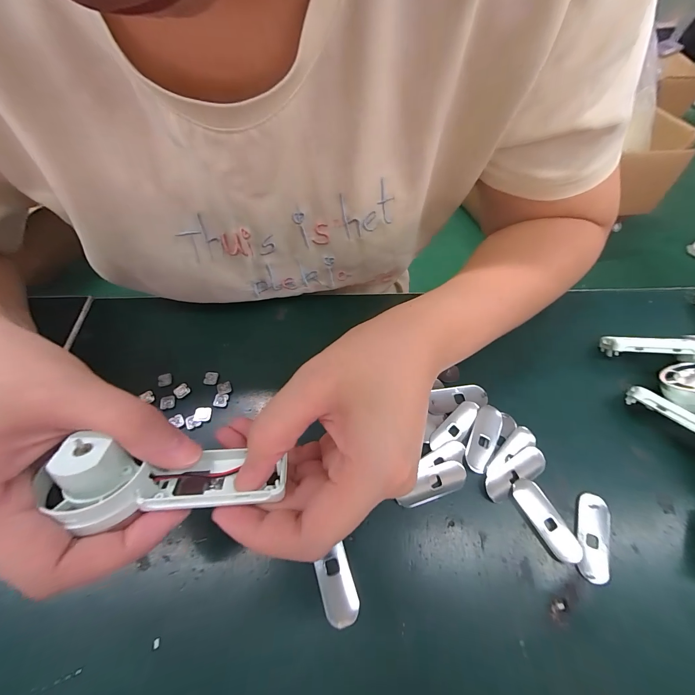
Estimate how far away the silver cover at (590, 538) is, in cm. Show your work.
Endpoints: (593, 494), (593, 584)
True size ≈ 5.7 cm
Size in the image = 584 − 494 = 90 px
Focal length ≈ 320 px
Distance = focal length × true size ÷ size in the image = 320 × 5.7 ÷ 90 = 20.3 cm
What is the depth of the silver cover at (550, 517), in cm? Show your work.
Endpoints: (516, 480), (576, 563)
True size ≈ 6.6 cm
Size in the image = √((576 − 516)² + (563 − 480)²) = 102 px
Distance = focal length × true size ÷ size in the image = 320 × 6.6 ÷ 102 = 20.7 cm
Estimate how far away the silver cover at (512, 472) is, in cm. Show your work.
Endpoints: (485, 490), (543, 454)
True size ≈ 4.7 cm
Size in the image = √((543 − 485)² + (490 − 454)²) = 68 px
Distance = focal length × true size ÷ size in the image = 320 × 4.7 ÷ 68 = 22.1 cm
